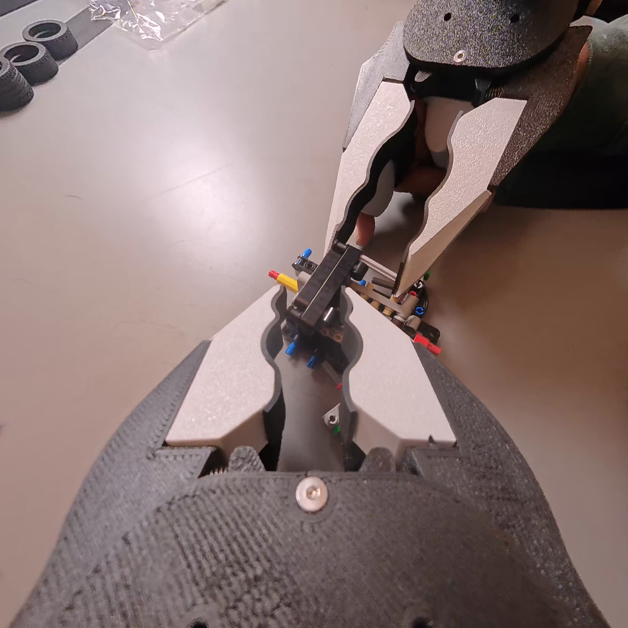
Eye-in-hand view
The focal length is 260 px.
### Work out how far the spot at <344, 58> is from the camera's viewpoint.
29.9cm

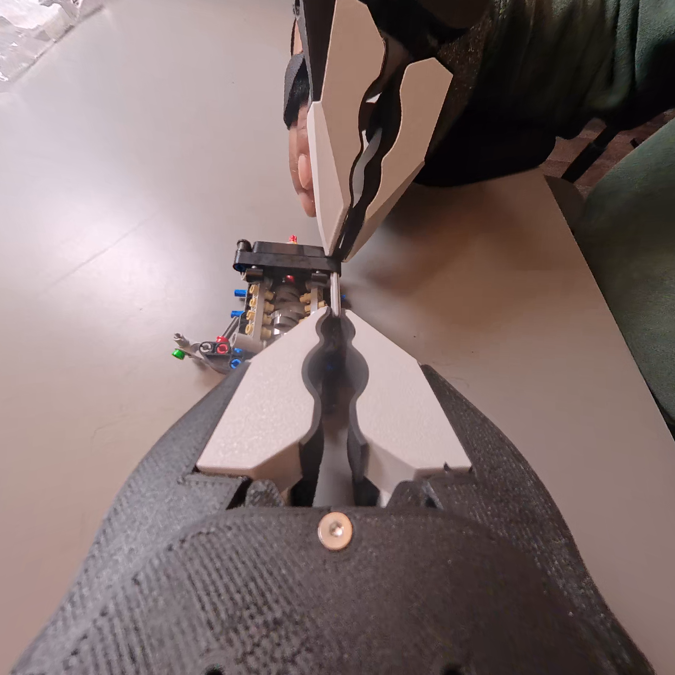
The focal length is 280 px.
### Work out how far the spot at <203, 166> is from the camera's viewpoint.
23.5cm

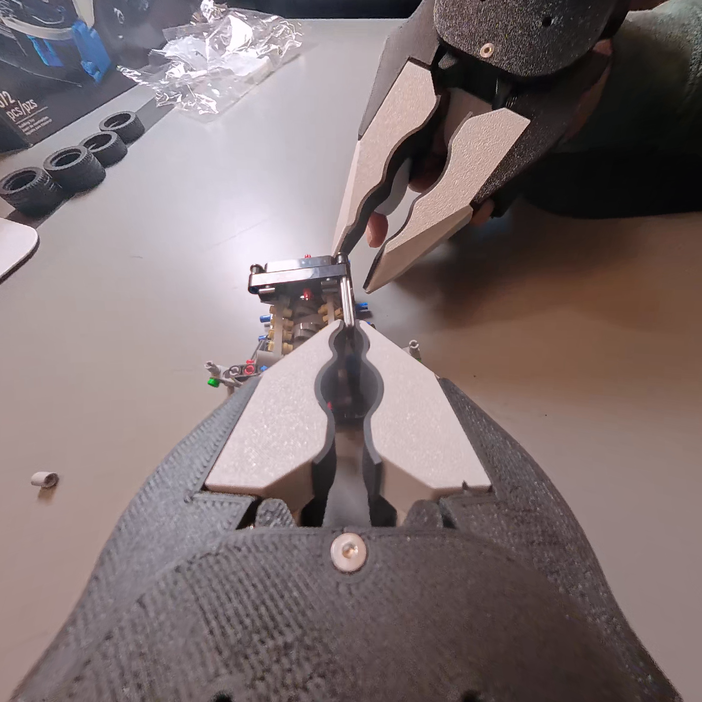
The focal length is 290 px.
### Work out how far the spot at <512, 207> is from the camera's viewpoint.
23.3cm

